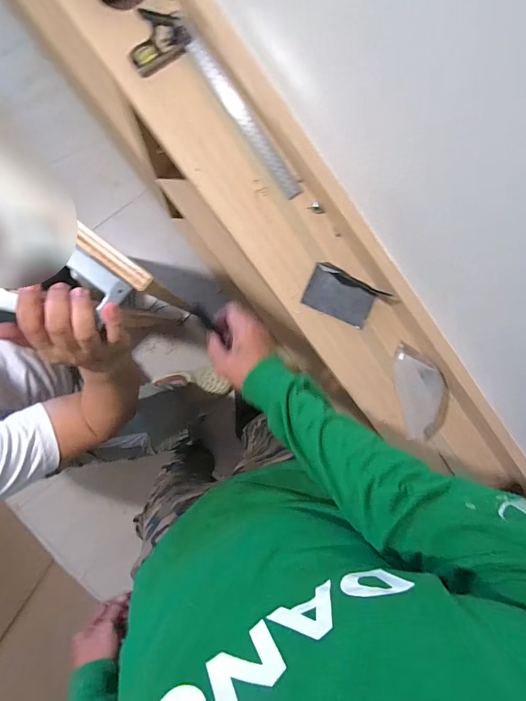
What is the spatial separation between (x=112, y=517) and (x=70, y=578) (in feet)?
0.758

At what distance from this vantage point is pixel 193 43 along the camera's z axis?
1.833 ft

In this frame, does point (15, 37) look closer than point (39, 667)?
No

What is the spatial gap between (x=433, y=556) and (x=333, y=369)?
0.337m

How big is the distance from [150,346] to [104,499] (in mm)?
604

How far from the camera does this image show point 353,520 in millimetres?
419

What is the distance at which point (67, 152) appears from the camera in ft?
4.174

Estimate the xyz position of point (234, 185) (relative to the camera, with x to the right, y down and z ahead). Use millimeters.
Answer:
(-43, -256, 591)

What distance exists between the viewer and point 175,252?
137.1 centimetres

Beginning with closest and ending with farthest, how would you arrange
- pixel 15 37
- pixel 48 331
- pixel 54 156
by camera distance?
pixel 48 331, pixel 54 156, pixel 15 37

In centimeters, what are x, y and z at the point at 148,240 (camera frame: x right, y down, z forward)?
(-40.5, -39.0, 135.5)

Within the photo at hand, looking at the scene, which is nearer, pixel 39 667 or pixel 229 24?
pixel 229 24

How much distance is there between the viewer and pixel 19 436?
2.004 feet

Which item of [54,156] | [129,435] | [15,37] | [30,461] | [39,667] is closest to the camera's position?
[30,461]

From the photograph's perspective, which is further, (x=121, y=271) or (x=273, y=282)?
(x=273, y=282)

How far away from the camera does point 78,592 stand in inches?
53.09

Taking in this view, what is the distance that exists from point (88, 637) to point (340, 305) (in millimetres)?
602

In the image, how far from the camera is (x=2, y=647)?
1.008m

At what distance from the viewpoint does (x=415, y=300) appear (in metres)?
0.585

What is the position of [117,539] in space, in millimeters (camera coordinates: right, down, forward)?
(-536, 698, 1427)

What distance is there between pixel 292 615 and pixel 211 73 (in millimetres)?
670

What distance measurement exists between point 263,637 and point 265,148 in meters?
0.596

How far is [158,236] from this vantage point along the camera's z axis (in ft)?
4.433
